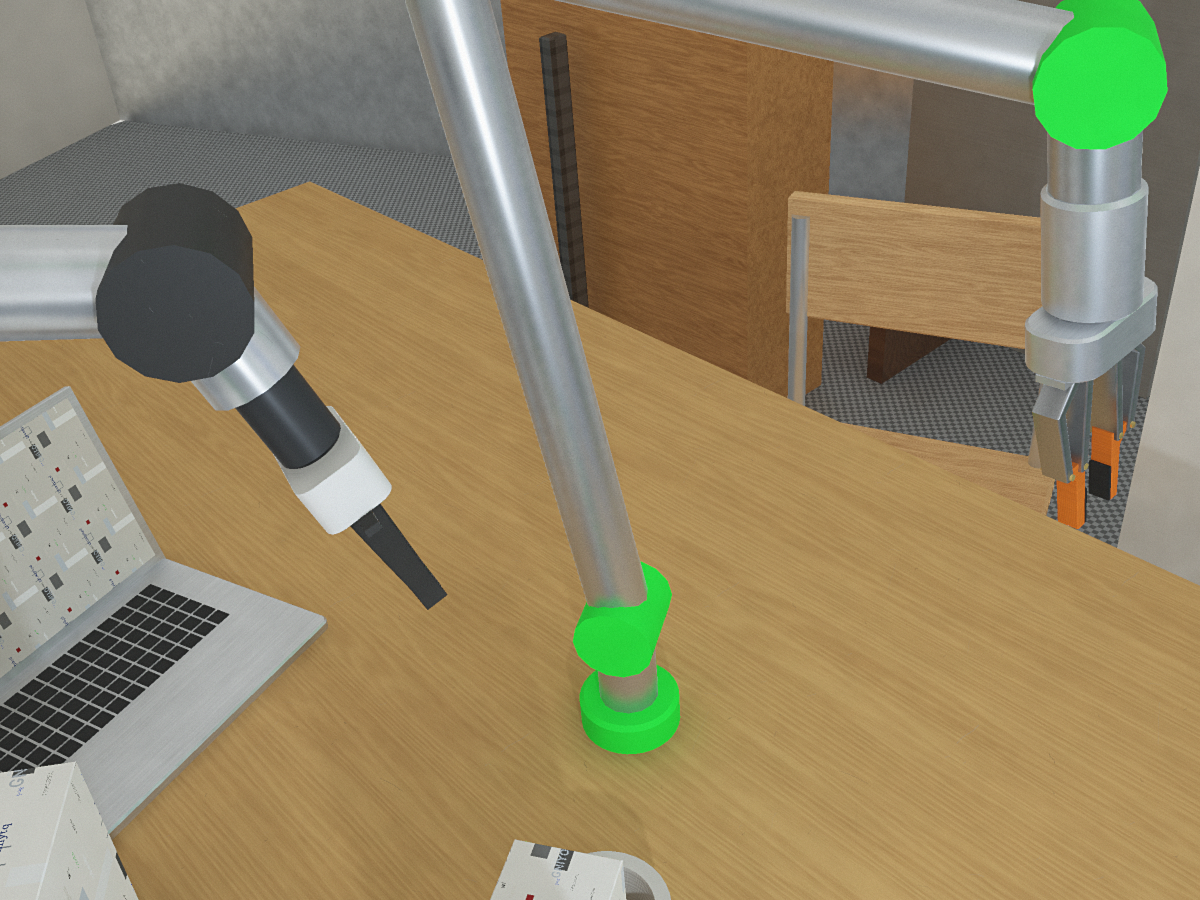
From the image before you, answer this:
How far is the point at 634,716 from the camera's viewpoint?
1.06m

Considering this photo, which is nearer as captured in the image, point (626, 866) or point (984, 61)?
point (984, 61)

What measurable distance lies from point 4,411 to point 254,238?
0.55m

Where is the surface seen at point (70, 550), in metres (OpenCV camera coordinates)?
(-0.530, 0.101, 1.239)

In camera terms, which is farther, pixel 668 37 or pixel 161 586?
pixel 668 37

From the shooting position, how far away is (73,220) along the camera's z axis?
412.8 cm

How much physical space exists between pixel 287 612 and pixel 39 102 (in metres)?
4.05

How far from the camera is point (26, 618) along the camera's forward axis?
120.1cm

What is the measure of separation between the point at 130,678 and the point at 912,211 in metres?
1.19

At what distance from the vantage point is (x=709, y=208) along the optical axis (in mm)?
2597

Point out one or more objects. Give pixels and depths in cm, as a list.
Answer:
- laptop (115,624): 124.3 cm

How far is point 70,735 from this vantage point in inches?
44.17

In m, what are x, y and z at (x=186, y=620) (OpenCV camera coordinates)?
(-0.414, 0.171, 1.241)

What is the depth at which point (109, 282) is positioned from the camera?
0.64 meters

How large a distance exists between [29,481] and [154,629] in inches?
7.38

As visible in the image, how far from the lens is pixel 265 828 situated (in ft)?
3.40

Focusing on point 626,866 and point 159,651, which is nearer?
point 626,866

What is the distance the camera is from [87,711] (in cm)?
114.5
